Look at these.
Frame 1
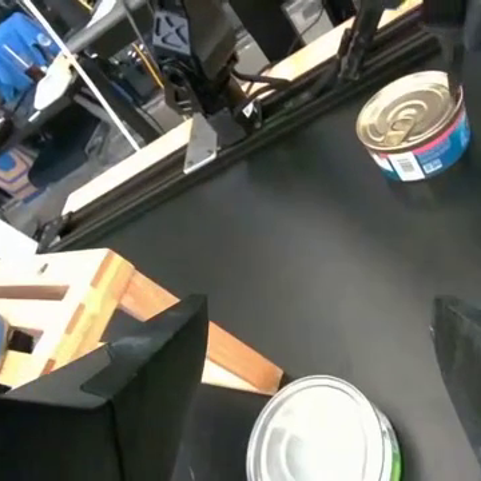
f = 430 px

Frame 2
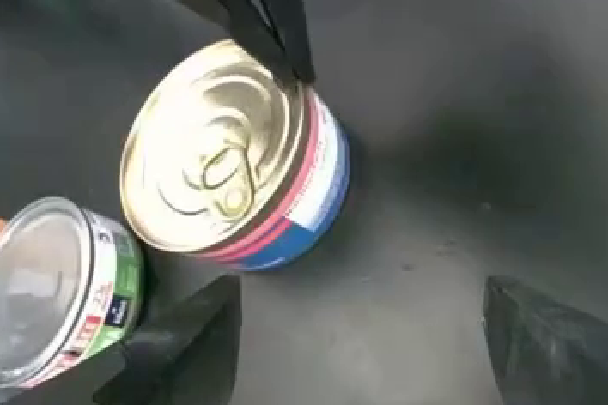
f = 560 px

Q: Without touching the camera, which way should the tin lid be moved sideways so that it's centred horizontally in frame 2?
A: Right.
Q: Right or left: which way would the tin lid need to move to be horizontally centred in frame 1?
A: Left.
